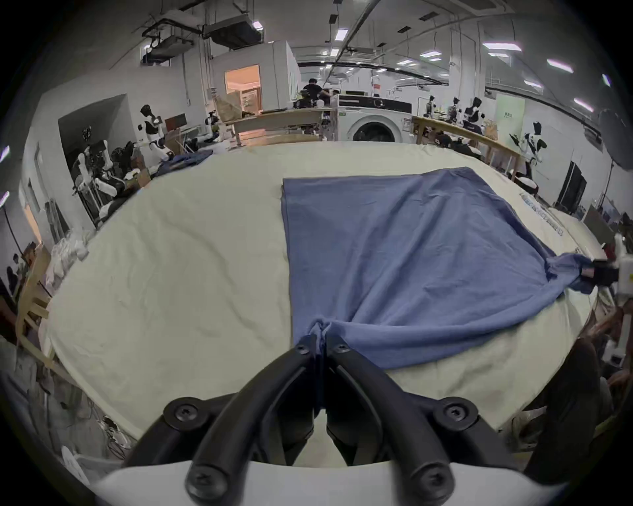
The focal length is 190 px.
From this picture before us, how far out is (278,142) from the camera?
1.542 metres

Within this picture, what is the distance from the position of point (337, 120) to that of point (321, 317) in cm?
140.9

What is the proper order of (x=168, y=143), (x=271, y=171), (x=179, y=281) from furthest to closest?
(x=168, y=143), (x=271, y=171), (x=179, y=281)

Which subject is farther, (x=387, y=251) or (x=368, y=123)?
(x=368, y=123)

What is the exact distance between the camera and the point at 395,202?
0.326 metres

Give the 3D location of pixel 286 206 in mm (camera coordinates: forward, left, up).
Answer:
(344, 57, 90)

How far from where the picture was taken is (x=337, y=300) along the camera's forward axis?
0.201m

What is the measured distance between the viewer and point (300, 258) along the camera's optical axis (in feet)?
0.821

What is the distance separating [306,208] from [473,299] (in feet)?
1.000

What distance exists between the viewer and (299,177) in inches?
18.34

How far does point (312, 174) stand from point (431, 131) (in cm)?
614.3

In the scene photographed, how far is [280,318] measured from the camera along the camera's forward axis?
7.51 inches

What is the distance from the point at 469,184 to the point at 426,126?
1158 millimetres

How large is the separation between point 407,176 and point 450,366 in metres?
0.430

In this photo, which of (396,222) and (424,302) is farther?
(396,222)

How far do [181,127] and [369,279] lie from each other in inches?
230.04

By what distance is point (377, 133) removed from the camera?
1.206 m

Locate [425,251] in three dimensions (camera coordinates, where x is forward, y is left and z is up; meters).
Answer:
(0.247, -0.159, 0.003)

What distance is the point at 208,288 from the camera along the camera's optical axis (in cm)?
21.8

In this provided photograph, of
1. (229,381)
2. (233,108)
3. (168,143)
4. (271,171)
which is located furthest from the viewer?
(168,143)

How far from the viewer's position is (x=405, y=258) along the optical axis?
0.233m

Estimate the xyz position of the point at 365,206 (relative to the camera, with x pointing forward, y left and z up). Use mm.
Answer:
(326, -87, 86)
